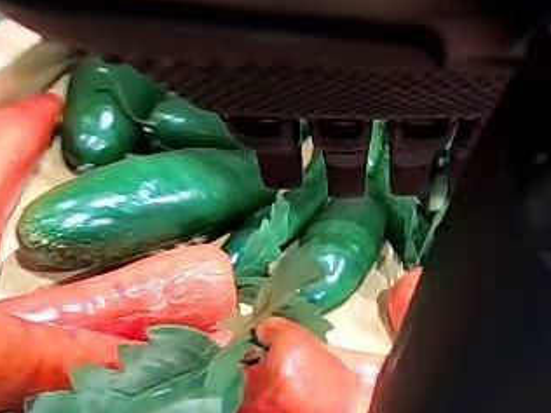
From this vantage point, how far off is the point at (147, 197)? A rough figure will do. 10in
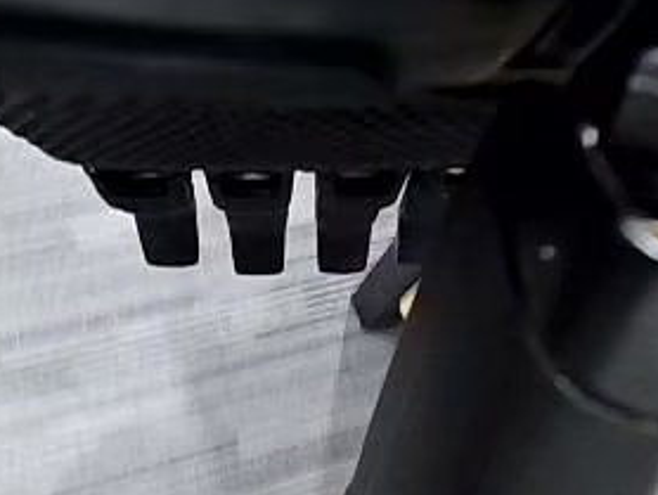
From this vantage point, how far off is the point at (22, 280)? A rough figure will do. 25in
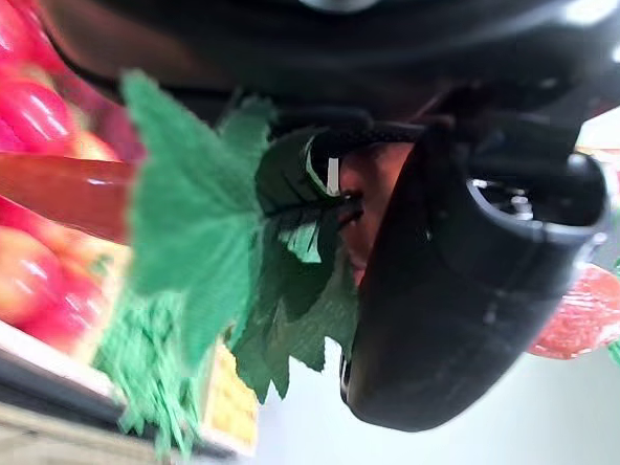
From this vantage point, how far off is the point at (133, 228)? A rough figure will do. 2in
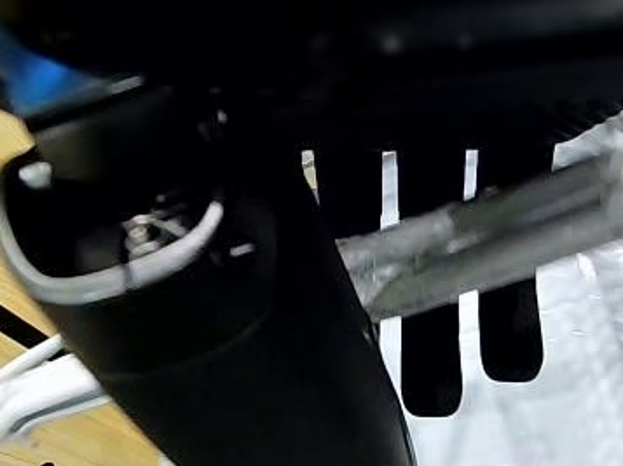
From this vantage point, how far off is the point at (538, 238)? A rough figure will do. 4in
